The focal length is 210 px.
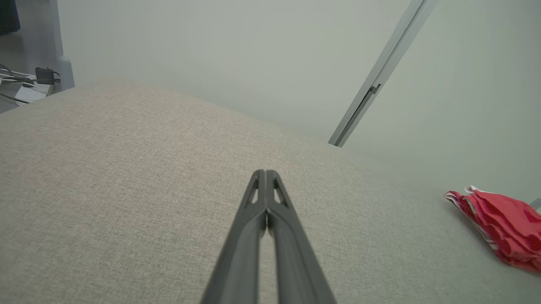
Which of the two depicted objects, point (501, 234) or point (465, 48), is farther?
point (465, 48)

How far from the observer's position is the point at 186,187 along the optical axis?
231 millimetres

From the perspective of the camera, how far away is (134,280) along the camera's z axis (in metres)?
0.15

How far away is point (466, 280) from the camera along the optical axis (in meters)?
0.26

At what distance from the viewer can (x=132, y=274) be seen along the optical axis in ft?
0.51

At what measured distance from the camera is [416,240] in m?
0.29

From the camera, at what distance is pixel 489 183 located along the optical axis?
89.1cm

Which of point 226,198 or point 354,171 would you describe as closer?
point 226,198

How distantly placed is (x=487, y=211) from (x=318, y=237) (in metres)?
0.37

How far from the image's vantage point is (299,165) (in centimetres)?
34.7

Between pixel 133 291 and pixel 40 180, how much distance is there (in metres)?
0.15

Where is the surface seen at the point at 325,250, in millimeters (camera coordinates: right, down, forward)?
(60, 97, 226)

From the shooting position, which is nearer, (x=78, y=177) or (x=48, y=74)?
(x=78, y=177)

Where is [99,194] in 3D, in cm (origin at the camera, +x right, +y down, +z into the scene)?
(-16.3, 3.1, 19.2)

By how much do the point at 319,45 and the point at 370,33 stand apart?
158 mm

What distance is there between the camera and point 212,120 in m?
0.39

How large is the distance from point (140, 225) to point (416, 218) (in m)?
0.39
